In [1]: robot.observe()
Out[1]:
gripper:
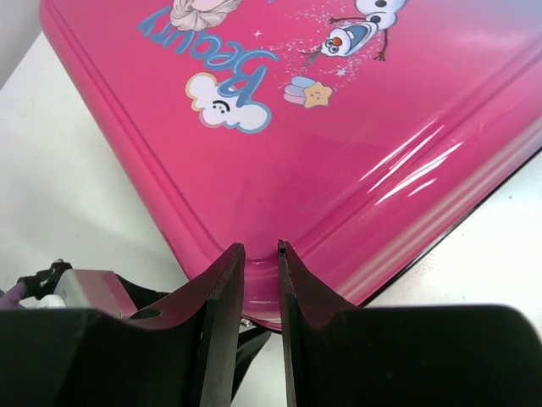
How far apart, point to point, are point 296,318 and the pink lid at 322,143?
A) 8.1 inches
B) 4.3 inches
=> B) 4.3 inches
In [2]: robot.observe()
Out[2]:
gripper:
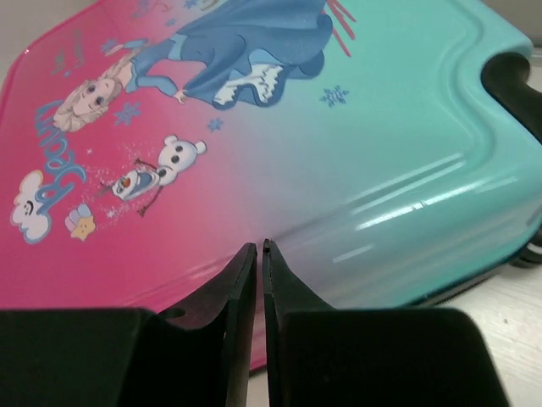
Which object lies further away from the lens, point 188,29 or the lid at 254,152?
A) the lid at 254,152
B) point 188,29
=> B) point 188,29
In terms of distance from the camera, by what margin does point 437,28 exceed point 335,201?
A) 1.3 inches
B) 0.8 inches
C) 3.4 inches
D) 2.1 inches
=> A) 1.3 inches
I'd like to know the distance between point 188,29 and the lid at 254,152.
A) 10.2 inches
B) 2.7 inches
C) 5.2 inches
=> C) 5.2 inches
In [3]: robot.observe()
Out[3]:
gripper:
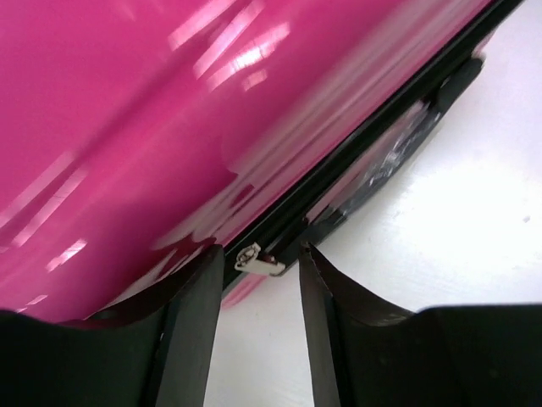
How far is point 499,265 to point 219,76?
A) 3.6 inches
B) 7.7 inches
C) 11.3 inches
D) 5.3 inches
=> C) 11.3 inches
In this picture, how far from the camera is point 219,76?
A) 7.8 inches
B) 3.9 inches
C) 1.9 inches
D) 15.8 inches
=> B) 3.9 inches
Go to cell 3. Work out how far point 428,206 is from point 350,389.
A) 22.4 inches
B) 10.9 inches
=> B) 10.9 inches
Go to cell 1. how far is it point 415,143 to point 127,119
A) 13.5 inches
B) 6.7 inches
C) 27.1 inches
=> B) 6.7 inches
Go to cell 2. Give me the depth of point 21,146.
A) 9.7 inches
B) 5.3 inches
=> A) 9.7 inches
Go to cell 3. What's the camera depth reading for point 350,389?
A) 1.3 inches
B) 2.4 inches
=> B) 2.4 inches
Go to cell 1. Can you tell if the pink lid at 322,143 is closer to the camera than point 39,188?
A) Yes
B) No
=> A) Yes
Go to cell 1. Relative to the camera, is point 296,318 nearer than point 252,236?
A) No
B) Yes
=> B) Yes
